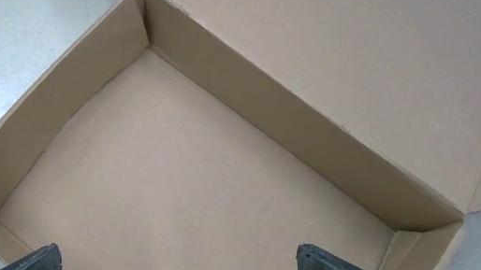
### Seen from the wrist camera, should the robot steer its gripper left or right to retreat from the lid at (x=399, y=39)?
Options: right | left
left

### To hold on to the box at (x=313, y=95) for as long as possible while panning, which way should the camera go, right or left?
Options: right | left
right

### If an object at the centre and the lid were listed from right to left, would the lid be listed before or after the centre object?
Options: after | before
before

### Which image half, right or left, should the arm drop a lid in so it is on the other side from the part of the box at (x=313, y=95)?
Options: left | right
left

